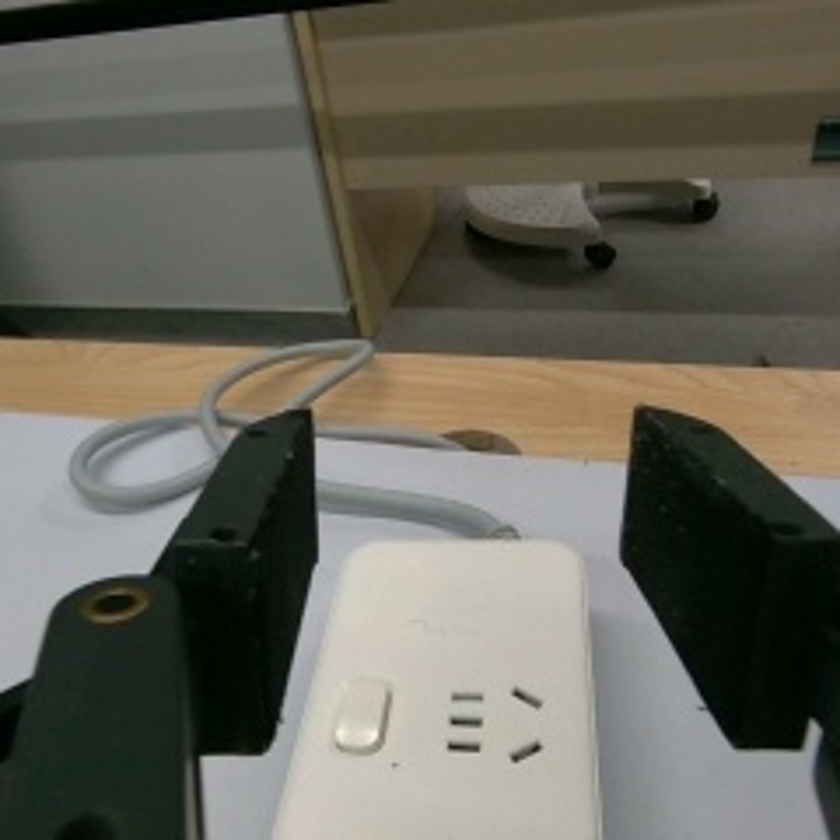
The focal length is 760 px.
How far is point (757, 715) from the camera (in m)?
0.07
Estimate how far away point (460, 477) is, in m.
0.29
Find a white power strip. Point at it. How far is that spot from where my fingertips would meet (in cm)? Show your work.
Where the fingertips would meet: at (468, 463), depth ≈ 11.2 cm
White power strip: at (449, 726), depth ≈ 17.9 cm
Forward = object depth - fingertip depth = 17.9 - 11.2 = 6.7 cm
Right of the fingertips ≈ 0.1 cm
Down from the fingertips ≈ 6.6 cm
Total distance = sqrt(forward^2 + right^2 + down^2) = sqrt(6.7^2 + 0.1^2 + 6.6^2) = 9.4 cm
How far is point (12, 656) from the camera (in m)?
0.25
